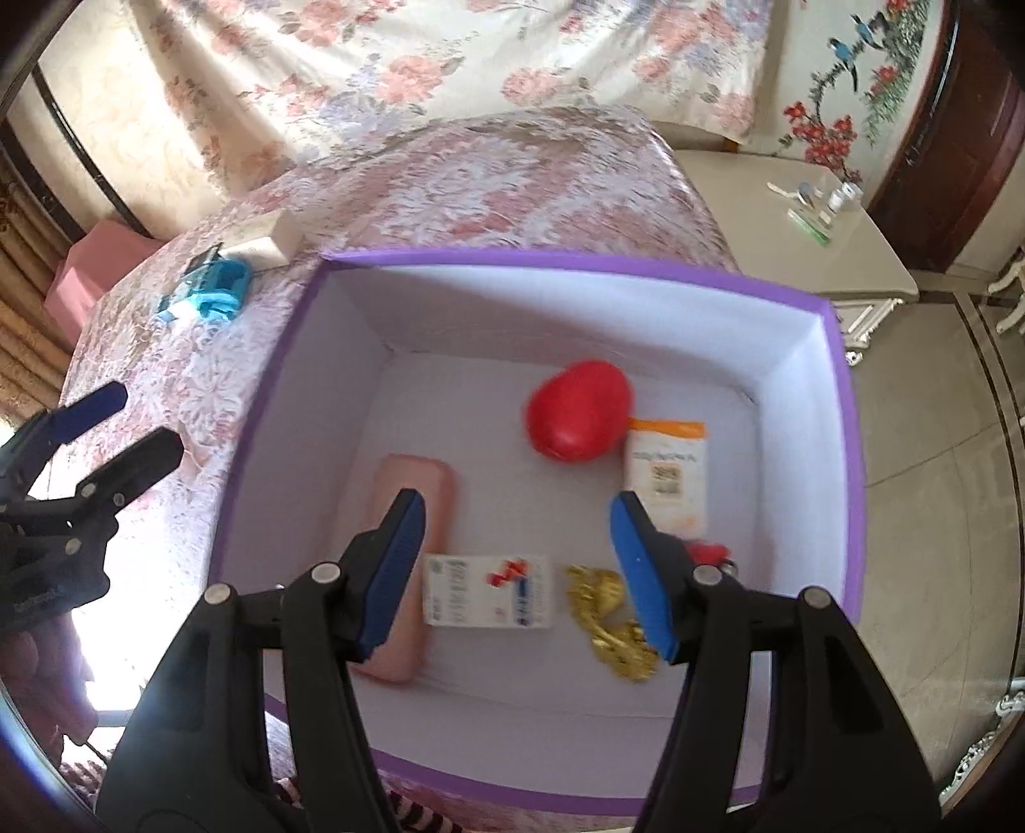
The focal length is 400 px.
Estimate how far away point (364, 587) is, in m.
0.07
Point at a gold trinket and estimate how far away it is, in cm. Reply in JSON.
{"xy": [603, 610], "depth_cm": 19.6}
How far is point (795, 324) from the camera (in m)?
0.18
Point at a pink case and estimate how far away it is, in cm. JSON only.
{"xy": [418, 474], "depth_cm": 22.9}
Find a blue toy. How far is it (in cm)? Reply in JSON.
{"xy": [215, 292], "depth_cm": 33.2}
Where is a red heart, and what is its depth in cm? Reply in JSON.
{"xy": [576, 420], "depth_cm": 20.8}
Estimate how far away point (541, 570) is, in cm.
19.0
